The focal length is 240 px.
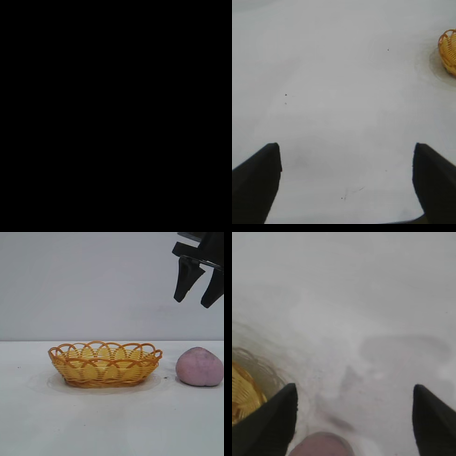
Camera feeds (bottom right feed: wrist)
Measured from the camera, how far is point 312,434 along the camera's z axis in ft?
0.78

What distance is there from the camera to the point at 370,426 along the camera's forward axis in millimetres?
226

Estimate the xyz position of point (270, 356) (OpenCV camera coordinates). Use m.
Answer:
(-0.078, 0.014, 0.261)

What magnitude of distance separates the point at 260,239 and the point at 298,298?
91mm

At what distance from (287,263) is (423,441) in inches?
9.37

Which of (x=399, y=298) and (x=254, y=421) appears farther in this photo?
(x=399, y=298)

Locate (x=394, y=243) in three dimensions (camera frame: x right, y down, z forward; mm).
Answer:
(53, -105, 248)

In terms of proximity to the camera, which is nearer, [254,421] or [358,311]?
[254,421]

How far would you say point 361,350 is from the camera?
9.37 inches

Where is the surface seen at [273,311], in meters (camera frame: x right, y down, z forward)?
(-0.078, -0.036, 0.268)

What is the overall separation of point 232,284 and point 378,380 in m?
0.20

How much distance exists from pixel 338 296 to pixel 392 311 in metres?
0.06

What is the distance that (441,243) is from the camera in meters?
0.24

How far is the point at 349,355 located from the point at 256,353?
0.338 ft

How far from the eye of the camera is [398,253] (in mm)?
245

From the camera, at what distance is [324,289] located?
0.848ft

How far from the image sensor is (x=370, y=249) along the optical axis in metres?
0.25

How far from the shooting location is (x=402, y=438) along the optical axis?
21.8 cm

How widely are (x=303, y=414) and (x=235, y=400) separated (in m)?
0.07

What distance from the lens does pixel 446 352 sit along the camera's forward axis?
21.9 cm

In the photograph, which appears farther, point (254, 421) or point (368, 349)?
point (368, 349)
